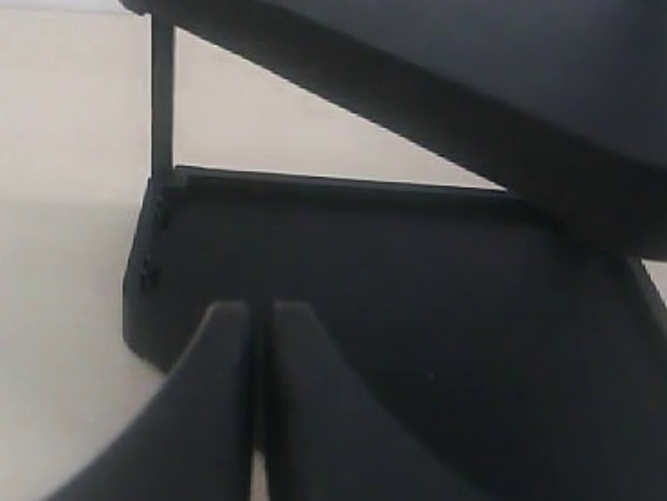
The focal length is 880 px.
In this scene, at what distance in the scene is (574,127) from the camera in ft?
0.692

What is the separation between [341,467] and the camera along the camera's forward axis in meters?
0.077

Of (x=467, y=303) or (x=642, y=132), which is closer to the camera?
(x=642, y=132)

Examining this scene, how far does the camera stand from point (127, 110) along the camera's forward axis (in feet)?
1.798

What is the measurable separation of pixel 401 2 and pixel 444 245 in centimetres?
20.0

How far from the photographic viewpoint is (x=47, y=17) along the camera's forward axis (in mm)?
639

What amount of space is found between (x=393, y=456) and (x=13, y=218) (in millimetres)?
410

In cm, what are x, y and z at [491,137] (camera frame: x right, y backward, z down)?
(3.9, -22.1, -2.8)

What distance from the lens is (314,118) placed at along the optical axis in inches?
22.45

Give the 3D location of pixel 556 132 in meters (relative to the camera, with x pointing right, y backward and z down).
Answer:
(0.052, -0.210, -0.028)

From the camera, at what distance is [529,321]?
1.378 feet

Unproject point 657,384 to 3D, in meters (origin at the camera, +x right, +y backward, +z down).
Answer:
(0.137, -0.401, 0.056)

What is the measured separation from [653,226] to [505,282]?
239mm

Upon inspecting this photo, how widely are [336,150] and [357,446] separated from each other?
1.528 ft

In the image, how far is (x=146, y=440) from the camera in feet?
0.263

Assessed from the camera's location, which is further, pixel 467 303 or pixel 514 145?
pixel 467 303

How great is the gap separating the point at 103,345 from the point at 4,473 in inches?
2.88

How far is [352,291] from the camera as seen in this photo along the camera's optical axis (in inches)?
16.53

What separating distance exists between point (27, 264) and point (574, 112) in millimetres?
292

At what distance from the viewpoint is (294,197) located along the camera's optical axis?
47.4cm

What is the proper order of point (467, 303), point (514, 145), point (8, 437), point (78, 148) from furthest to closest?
point (78, 148) > point (467, 303) > point (8, 437) > point (514, 145)

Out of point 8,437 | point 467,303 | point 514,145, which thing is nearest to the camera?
point 514,145
